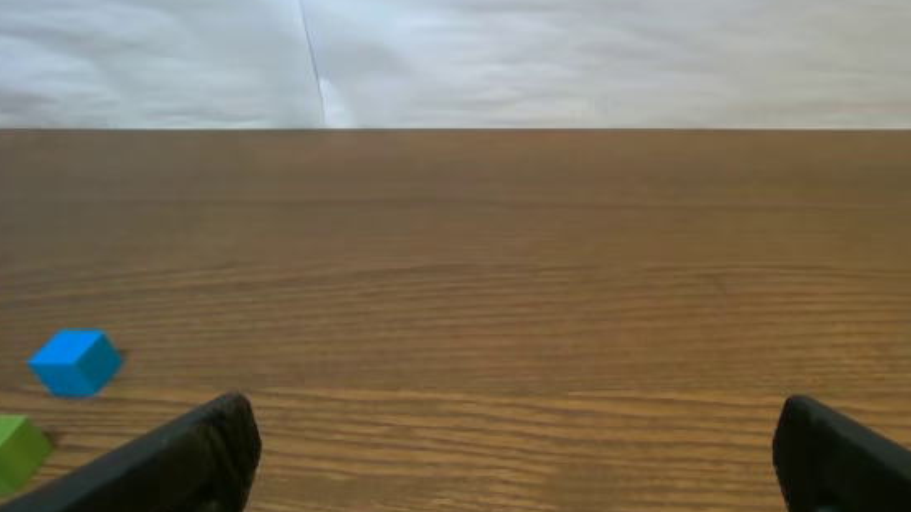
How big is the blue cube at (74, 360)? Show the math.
Physical span ≈ 4.1 cm
Endpoints: (51, 337), (102, 388)
Span in the image = √((102 - 51)² + (388 - 337)²) = 72 px
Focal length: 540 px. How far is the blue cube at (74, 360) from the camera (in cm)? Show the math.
Depth = focal length × physical span / span in the image = 540 × 4.1 / 72 = 30.8 cm
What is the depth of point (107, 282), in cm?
39.2
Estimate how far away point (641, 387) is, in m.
0.308
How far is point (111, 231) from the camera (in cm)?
44.8
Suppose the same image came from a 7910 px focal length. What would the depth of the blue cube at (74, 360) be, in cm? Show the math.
Depth = focal length × physical span / span in the image = 7910 × 4.1 / 72 = 450.4 cm
